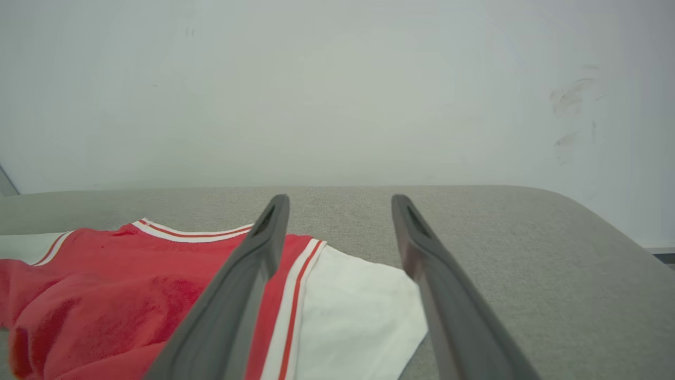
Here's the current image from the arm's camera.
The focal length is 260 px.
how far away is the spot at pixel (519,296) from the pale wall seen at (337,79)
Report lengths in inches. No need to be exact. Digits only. 17
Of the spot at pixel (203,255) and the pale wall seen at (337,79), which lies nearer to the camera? spot at pixel (203,255)
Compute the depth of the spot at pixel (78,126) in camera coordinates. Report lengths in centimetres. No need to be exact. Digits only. 57
